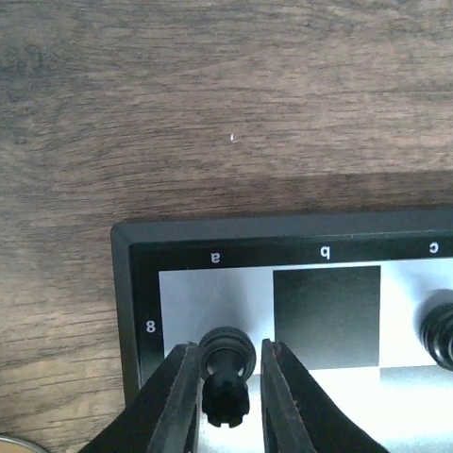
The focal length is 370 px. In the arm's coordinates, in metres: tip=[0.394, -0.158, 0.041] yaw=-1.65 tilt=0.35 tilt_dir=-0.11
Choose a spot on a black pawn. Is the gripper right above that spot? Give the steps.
Black pawn: pixel (227, 363)
Spot straight below the gripper: (230, 364)
Gap right in the image ≈ -0.001 m
Gap up in the image ≈ -0.001 m
Image right, in the arm's axes = (cos(yaw), sin(yaw)) = (cos(-1.65), sin(-1.65)) = (-0.079, -0.997)
Image up, in the arm's axes = (-sin(yaw), cos(yaw)) = (0.997, -0.079)
Move = gap right * image right + gap up * image up = -0.001 * (-0.079, -0.997) + (-0.001) * (0.997, -0.079) = (-0.001, 0.001) m
Target = tip + move = (0.394, -0.158) + (-0.001, 0.001) = (0.393, -0.157) m
Distance to move = sqrt((-0.001)^2 + 0.001^2) = 0.001 m
Lined up (within 0.02 m)? 0.001 < 0.02, so yes
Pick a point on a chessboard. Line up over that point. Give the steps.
Chessboard: pixel (343, 287)
Spot straight below the gripper: (230, 364)
Gap right in the image ≈ 0.033 m
Gap up in the image ≈ 0.017 m
Image right, in the arm's axes = (cos(yaw), sin(yaw)) = (cos(-1.65), sin(-1.65)) = (-0.079, -0.997)
Image up, in the arm's axes = (-sin(yaw), cos(yaw)) = (0.997, -0.079)
Move = gap right * image right + gap up * image up = 0.033 * (-0.079, -0.997) + 0.017 * (0.997, -0.079) = (0.014, -0.034) m
Target = tip + move = (0.394, -0.158) + (0.014, -0.034) = (0.408, -0.192) m
Distance to move = sqrt(0.014^2 + (-0.034)^2) = 0.037 m
Lined up before the move (within 0.02 m)? 0.037 >= 0.02, so no
